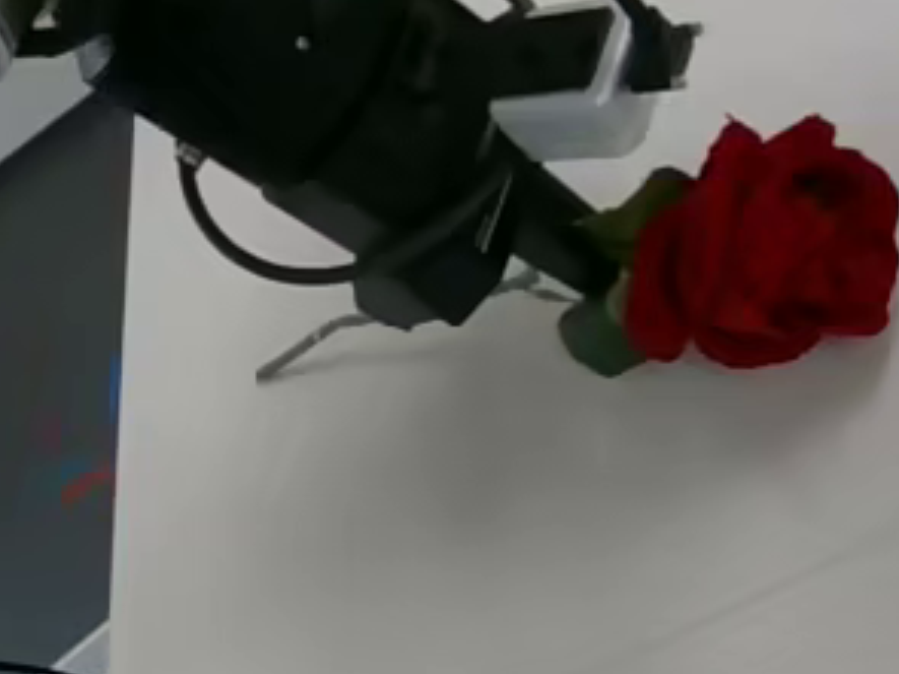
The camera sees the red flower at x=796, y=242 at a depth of 376 millimeters.
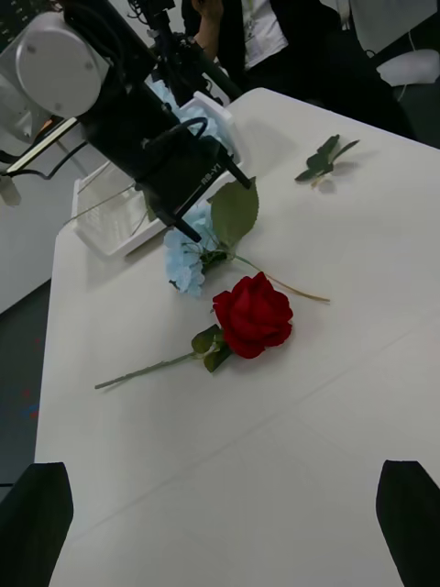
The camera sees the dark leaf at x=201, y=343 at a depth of 453 millimeters.
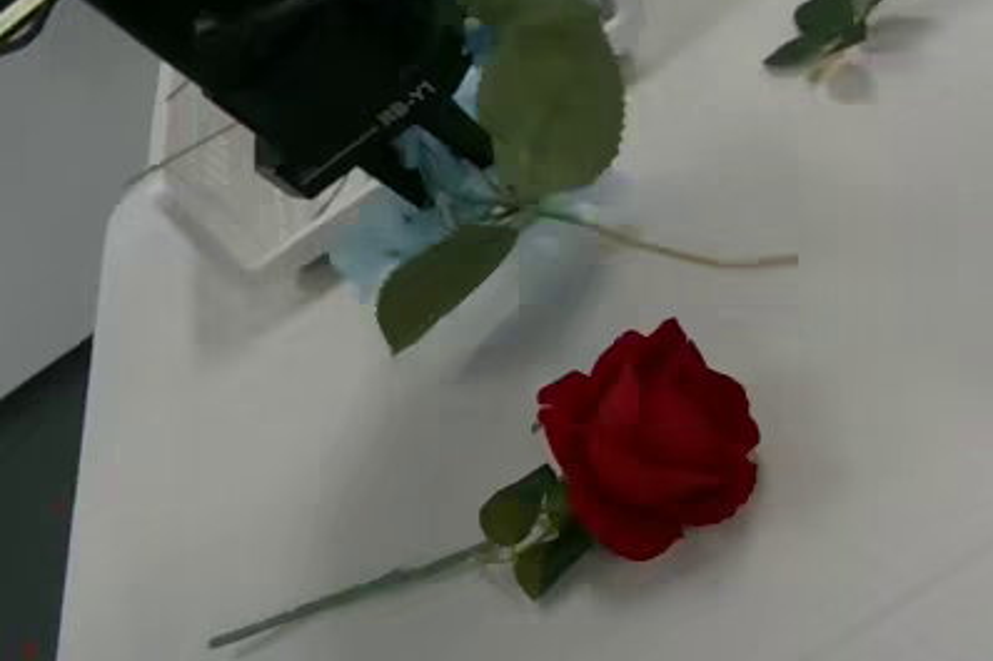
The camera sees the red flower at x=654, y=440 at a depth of 396 millimeters.
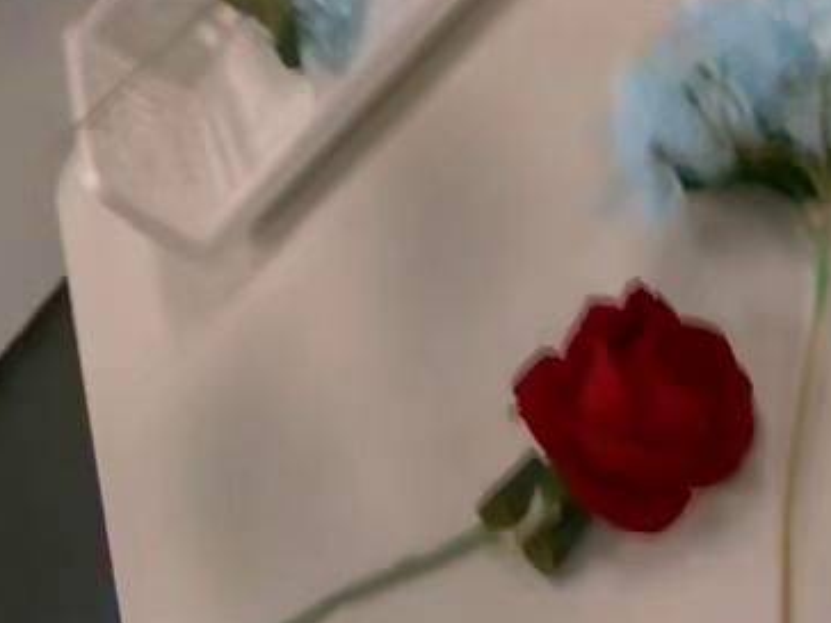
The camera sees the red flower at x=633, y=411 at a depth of 339 millimeters.
